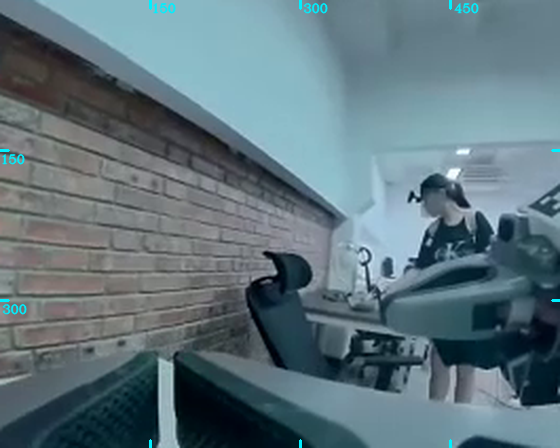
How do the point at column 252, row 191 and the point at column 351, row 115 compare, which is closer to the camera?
point at column 252, row 191

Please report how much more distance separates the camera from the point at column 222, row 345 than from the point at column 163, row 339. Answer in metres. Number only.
0.36

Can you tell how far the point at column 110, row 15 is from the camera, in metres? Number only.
0.51

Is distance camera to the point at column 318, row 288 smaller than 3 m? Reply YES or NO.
YES.

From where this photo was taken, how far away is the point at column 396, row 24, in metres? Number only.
2.55

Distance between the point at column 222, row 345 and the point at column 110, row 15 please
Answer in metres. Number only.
1.24

